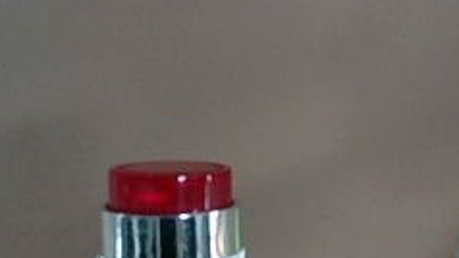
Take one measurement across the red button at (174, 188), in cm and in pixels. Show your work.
Actual span ≈ 2.3 cm
Edge pixels: (110, 188), (230, 188)
Apparent span = 230 - 110 = 120 px
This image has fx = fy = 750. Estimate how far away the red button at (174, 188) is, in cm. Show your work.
Distance = focal length × actual span / apparent span = 750 × 2.3 / 120 = 14.4 cm
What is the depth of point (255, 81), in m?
0.256
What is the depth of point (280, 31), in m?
0.249
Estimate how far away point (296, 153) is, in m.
0.268
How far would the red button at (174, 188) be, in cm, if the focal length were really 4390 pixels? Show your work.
Distance = focal length × actual span / apparent span = 4390 × 2.3 / 120 = 84.1 cm
